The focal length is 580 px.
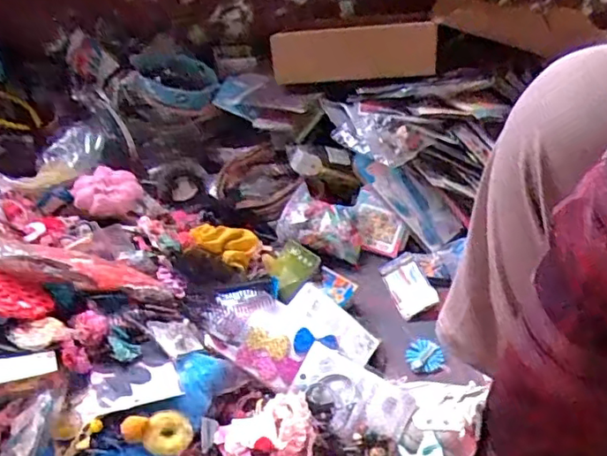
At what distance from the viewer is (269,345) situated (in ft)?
2.390

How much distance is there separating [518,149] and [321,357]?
0.389 metres

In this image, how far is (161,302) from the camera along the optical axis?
743 millimetres

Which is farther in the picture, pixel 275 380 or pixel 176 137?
pixel 176 137

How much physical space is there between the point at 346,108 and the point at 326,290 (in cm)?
33.8

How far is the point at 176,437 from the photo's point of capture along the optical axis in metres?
0.613

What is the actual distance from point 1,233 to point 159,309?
0.243m

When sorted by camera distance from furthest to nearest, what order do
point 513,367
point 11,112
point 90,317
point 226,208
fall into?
point 11,112, point 226,208, point 90,317, point 513,367

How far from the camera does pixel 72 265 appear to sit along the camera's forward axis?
2.328ft

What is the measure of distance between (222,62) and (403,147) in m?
0.539

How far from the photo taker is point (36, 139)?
3.643 ft

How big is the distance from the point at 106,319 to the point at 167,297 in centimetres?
9.0

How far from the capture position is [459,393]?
66.4cm

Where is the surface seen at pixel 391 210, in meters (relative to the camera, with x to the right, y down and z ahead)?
(0.144, -0.028, 0.949)

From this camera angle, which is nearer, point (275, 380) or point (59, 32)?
point (275, 380)

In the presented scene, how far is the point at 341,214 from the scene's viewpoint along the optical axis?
0.918 m

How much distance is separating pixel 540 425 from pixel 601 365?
66 millimetres

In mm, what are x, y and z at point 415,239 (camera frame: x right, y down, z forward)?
(181, 18, 930)

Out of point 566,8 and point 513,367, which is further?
point 566,8

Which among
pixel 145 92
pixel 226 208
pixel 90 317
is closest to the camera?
pixel 90 317

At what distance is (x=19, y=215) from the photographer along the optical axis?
0.874 meters

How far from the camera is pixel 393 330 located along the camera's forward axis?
814mm

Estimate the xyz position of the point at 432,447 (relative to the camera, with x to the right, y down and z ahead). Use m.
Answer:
(0.142, 0.240, 0.635)
